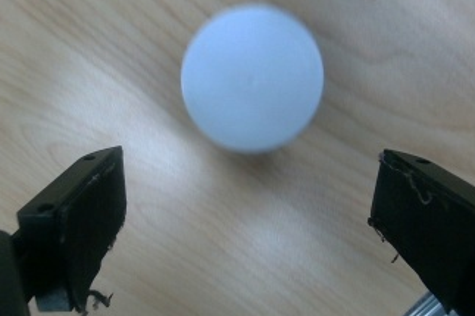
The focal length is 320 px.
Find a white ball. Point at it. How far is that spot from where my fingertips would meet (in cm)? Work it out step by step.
Where the fingertips would meet: pixel (242, 169), depth ≈ 11.2 cm
White ball: pixel (252, 78), depth ≈ 9.0 cm
Ahead = object depth - fingertip depth = 9.0 - 11.2 = -2.2 cm
Right of the fingertips ≈ 0.1 cm
Down from the fingertips ≈ -2.7 cm
Straight-line distance = √(ahead² + right² + down²) = √((-2.2)² + 0.1² + (-2.7)²) = 3.5 cm
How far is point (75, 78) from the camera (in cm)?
14.5
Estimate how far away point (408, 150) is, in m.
0.149
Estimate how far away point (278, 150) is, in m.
0.150
